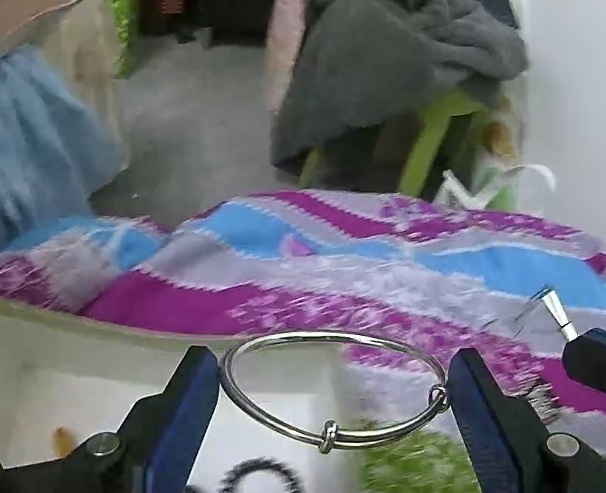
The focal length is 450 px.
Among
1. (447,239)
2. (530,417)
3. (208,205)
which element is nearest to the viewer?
(530,417)

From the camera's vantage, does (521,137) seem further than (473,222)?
Yes

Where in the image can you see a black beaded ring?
[265, 490]

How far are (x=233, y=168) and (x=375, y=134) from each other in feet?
1.295

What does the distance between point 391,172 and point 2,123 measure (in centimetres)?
74.6

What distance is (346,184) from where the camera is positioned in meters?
1.018

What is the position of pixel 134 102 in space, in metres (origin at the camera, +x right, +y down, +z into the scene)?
(-0.496, -0.413, 1.217)

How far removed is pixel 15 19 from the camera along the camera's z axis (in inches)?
13.09

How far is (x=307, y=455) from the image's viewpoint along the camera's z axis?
1.016 feet

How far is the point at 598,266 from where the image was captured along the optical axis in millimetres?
476

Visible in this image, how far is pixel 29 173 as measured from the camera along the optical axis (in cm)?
40.7

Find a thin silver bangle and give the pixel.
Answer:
(335, 390)

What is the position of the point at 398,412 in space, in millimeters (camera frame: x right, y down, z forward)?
(73, 130, 333)

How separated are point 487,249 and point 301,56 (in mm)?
583

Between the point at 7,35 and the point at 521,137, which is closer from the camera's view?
the point at 7,35

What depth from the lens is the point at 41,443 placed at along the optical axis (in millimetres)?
276

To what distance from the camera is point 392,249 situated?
0.468m

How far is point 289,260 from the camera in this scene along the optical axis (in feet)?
1.379

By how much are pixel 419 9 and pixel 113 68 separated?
533mm
